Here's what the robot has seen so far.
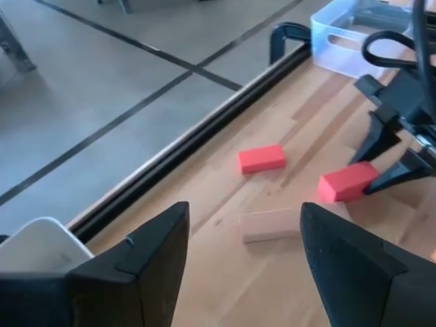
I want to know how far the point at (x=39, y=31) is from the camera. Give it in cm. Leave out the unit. 310.9
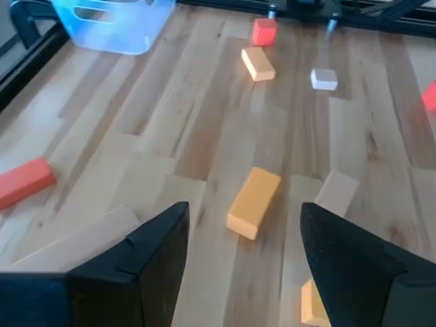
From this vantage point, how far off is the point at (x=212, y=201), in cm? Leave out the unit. 30.4
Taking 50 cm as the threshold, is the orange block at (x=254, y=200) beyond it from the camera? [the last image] No
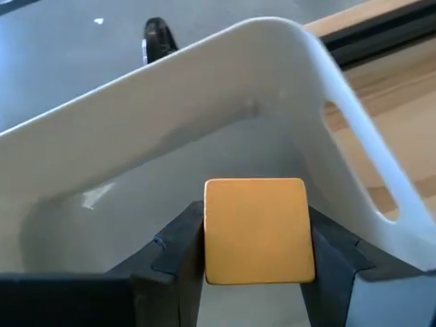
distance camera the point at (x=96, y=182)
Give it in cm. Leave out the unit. 19.4
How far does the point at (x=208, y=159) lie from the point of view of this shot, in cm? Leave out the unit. 19.4
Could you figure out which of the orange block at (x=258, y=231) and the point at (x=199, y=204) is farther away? point at (x=199, y=204)
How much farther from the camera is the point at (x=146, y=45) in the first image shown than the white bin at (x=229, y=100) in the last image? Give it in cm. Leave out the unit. 241.9
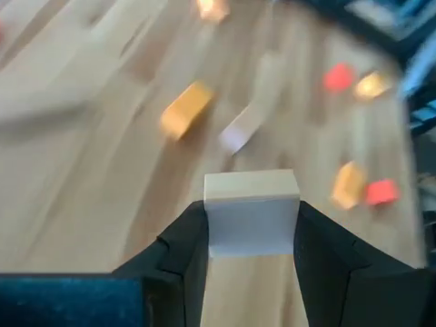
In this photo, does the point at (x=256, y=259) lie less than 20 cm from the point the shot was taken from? No
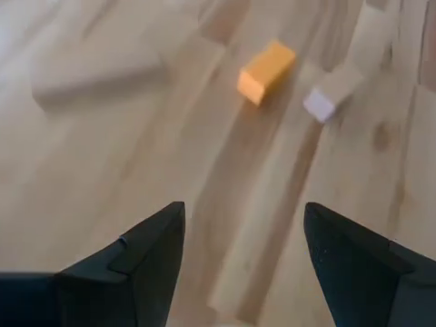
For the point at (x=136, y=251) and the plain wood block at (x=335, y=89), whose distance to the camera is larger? plain wood block at (x=335, y=89)
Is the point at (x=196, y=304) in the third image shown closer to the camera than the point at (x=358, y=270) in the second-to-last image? No
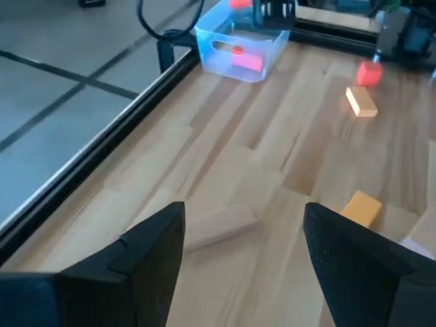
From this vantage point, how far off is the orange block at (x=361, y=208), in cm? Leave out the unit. 31.8
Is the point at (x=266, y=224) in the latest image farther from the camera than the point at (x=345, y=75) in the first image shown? No
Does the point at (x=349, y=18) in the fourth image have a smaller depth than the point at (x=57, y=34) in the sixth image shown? Yes
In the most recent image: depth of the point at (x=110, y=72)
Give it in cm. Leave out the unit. 213.0
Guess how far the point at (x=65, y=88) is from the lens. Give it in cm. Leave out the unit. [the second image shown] 40.2
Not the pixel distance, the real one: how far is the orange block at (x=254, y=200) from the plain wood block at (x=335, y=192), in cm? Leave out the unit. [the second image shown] 7.9
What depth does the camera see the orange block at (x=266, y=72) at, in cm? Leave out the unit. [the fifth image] 29.1
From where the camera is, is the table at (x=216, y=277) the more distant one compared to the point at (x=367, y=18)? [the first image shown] No
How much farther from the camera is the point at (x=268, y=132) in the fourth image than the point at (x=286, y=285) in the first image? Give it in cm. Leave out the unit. 11.6
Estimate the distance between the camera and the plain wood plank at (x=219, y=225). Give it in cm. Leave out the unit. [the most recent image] 32.8
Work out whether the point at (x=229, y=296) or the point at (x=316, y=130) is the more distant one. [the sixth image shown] point at (x=316, y=130)
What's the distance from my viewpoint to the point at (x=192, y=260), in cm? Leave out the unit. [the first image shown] 32.8
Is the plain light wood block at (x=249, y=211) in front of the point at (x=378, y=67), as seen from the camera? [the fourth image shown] Yes
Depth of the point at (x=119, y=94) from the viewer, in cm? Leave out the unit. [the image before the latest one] 29.1
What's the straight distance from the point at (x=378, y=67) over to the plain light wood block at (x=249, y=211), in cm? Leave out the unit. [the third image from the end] 66.4
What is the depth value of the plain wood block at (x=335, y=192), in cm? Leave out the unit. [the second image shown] 27.9
